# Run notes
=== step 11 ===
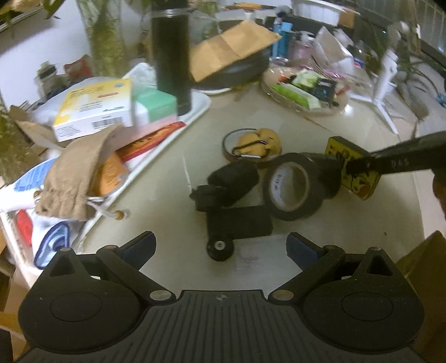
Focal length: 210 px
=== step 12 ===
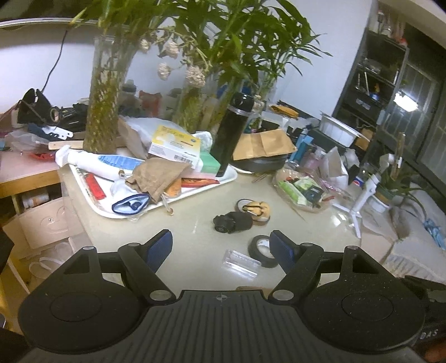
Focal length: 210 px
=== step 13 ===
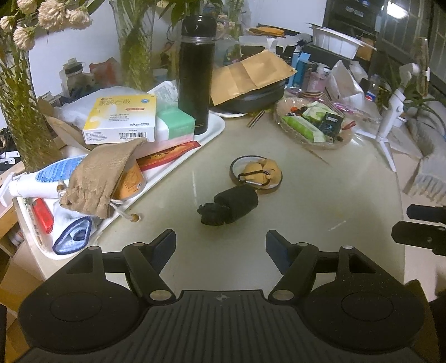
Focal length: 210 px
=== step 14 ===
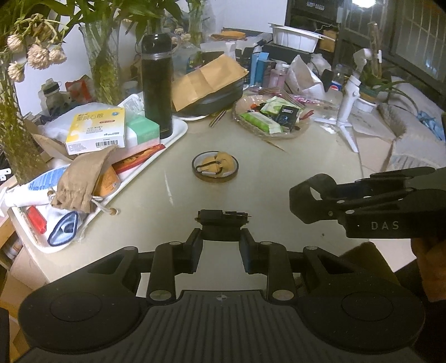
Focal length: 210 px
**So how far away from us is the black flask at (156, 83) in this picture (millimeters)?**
375 mm.

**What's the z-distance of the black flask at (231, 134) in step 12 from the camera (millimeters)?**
535 mm.

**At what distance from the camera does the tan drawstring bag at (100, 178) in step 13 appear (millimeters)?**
221 mm.

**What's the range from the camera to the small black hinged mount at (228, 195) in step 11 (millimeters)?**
219 mm.

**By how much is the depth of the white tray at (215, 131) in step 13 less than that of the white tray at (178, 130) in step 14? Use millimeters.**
66 mm.

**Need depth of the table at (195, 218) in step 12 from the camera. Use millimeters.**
423 mm.

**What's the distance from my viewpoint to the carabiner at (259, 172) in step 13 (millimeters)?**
279 mm.

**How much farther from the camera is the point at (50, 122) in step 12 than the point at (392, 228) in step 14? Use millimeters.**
351 mm.

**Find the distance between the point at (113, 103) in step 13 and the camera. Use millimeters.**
290 mm.

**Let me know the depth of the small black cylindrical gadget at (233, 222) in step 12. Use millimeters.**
396 mm.

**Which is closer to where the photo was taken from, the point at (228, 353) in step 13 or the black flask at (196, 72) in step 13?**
The point at (228, 353) in step 13.

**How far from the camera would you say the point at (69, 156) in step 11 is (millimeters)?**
186 mm.

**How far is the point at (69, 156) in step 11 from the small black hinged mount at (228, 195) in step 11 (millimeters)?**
188 mm.

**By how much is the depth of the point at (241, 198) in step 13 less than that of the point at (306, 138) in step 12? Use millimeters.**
611 mm.

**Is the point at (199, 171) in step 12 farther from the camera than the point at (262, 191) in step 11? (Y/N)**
Y.

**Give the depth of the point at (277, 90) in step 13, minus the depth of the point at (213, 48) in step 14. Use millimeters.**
-142 mm.

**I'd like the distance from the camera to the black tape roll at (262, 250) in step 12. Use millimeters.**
404 mm.

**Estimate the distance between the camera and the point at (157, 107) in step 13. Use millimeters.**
353 mm.

